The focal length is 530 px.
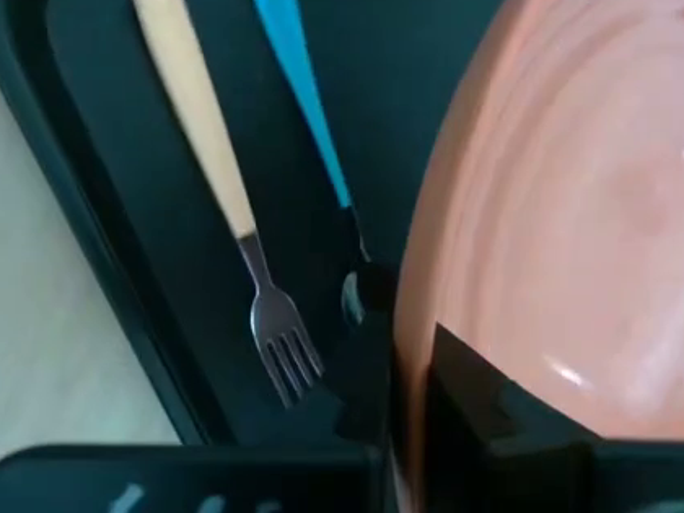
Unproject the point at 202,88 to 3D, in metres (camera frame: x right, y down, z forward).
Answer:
(-0.058, -0.070, 0.217)

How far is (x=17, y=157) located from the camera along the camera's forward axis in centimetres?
19.8

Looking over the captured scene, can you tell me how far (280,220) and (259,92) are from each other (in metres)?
0.059

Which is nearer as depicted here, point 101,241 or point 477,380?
point 477,380

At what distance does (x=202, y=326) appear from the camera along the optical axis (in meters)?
0.230

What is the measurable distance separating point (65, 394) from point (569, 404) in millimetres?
183

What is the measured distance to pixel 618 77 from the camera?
130 mm

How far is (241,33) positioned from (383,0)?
79mm

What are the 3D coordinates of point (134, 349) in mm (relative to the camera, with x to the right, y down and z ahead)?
(-84, 37, 212)

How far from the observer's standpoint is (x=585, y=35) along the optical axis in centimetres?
11.8

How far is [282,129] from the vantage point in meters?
0.244

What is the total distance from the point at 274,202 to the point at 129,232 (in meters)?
0.064

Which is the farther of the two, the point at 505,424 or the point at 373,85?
the point at 373,85

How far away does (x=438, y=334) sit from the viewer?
3.67 inches

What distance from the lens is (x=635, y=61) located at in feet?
0.428

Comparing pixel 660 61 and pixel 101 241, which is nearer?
pixel 660 61

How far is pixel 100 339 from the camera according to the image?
213 millimetres
